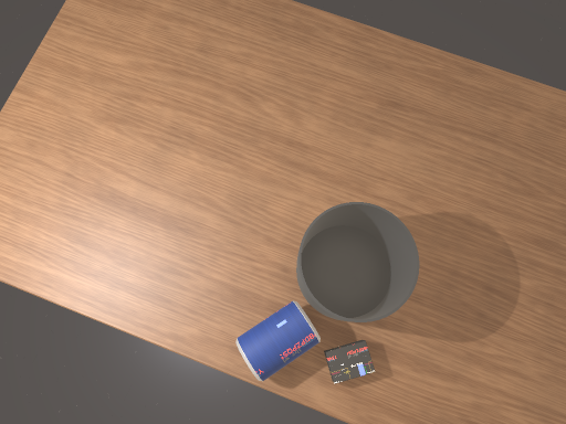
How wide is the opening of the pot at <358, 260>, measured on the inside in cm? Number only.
16
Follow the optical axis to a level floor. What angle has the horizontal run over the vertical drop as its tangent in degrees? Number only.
14
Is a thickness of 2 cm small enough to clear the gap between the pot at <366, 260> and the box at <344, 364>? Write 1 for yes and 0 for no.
1
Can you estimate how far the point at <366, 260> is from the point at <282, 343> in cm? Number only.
20
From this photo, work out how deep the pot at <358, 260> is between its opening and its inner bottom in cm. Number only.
13
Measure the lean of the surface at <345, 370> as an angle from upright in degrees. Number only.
90
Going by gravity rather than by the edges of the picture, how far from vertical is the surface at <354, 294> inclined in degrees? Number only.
90
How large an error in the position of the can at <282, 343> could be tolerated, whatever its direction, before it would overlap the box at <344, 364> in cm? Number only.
2
